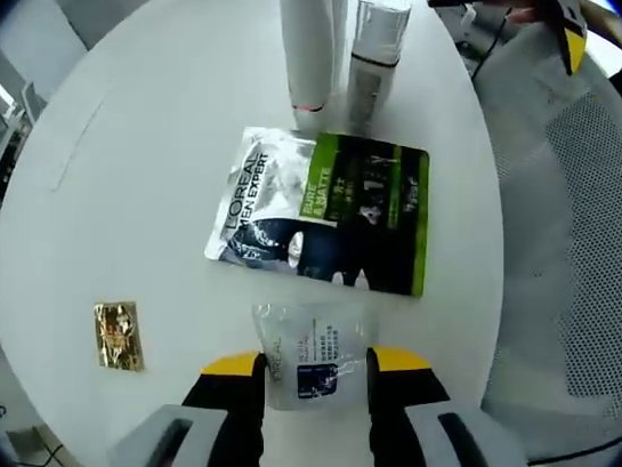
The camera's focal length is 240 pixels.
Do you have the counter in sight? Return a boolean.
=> true
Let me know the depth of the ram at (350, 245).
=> ram not found
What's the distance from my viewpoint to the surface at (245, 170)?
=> 18.5cm
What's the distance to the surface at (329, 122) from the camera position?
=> 18.8cm
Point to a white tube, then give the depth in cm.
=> (305, 34), 10.1cm
